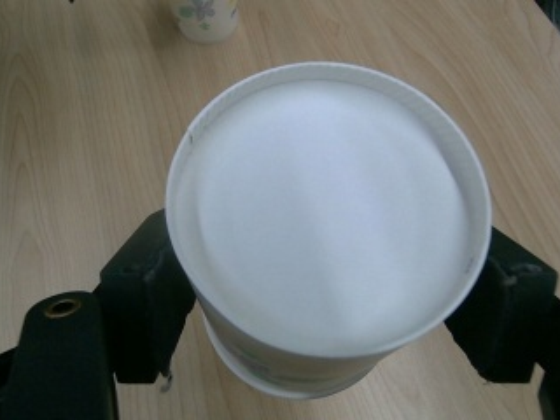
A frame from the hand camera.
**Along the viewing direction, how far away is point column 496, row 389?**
9.1 in.

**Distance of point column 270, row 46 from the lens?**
13.2 in.

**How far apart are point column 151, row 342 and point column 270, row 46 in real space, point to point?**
12.4 in.

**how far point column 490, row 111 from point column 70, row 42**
14.5 in.

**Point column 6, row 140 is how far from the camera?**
11.9 in.

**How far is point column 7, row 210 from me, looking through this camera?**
11.0 in.

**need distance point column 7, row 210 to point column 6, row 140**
2.5 in.

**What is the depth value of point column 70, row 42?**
13.4 in.

